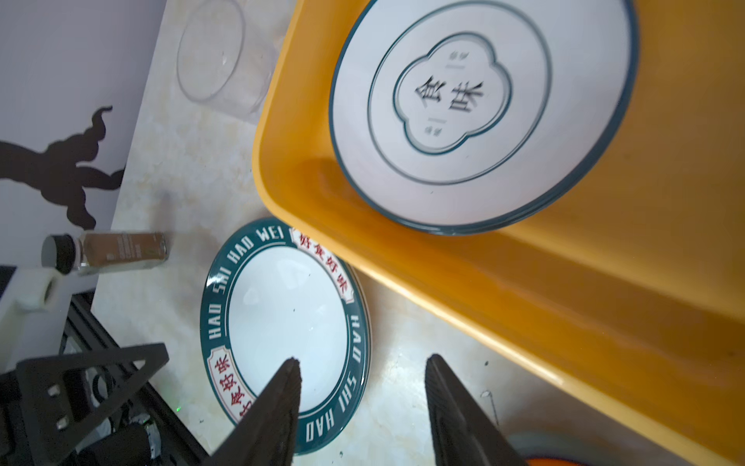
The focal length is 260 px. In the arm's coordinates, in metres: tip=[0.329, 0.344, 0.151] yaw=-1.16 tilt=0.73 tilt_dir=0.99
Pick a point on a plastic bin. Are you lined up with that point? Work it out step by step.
Plastic bin: pixel (524, 302)
Spot straight below the gripper: (431, 308)
Error right in the image ≈ 0.065 m
Error up in the image ≈ 0.010 m
Image right, in the arm's axes = (cos(yaw), sin(yaw)) = (cos(-1.16), sin(-1.16)) = (0.399, -0.917)
Image up, in the arm's axes = (-sin(yaw), cos(yaw)) = (0.917, 0.399)
Move = error right * image right + error up * image up = 0.065 * (0.399, -0.917) + 0.010 * (0.917, 0.399) = (0.035, -0.056) m
Goal = tip + move = (0.329, 0.344) + (0.035, -0.056) = (0.364, 0.288) m
Distance to move = sqrt(0.035^2 + (-0.056)^2) = 0.066 m
Lined up (within 0.02 m)? 0.066 >= 0.02, so no
